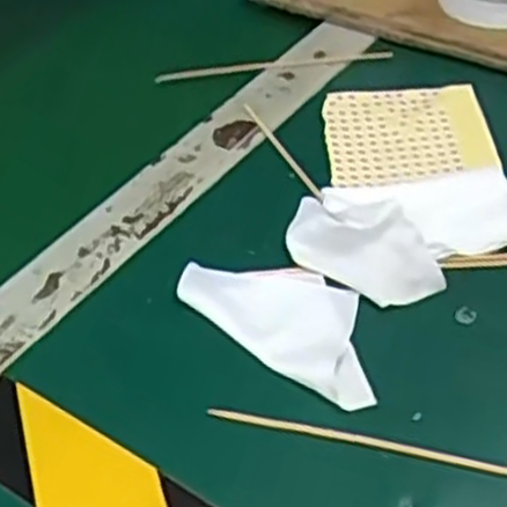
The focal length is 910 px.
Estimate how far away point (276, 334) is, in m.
0.40
